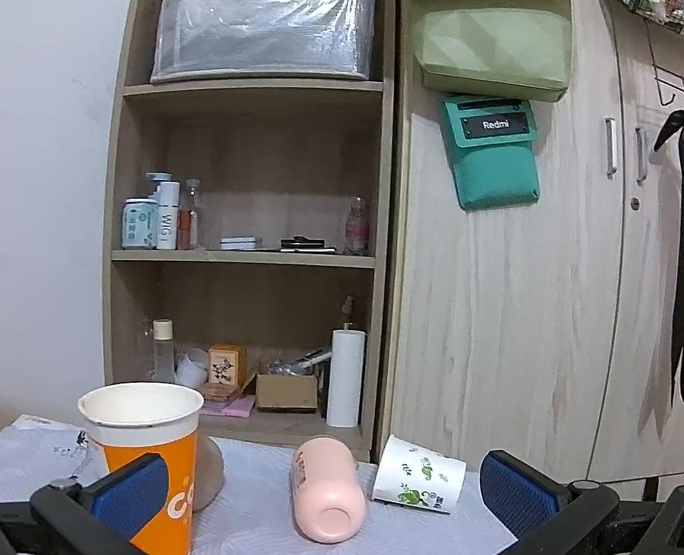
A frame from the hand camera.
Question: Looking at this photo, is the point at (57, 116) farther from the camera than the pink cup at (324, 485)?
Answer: yes

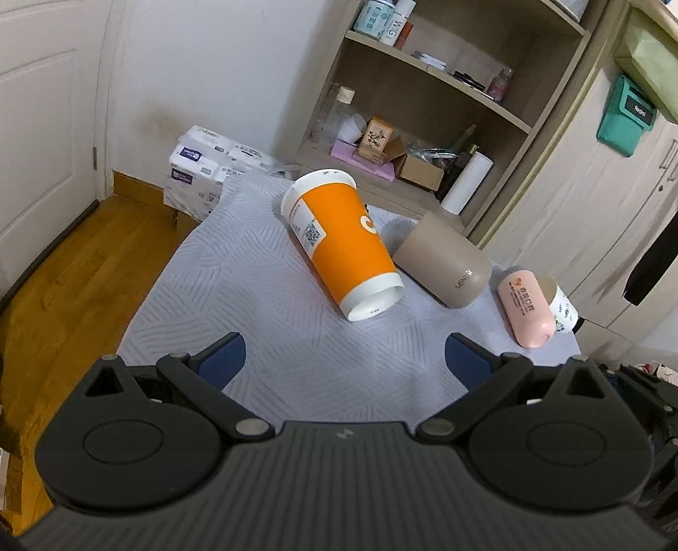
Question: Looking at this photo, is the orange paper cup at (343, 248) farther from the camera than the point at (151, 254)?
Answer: no

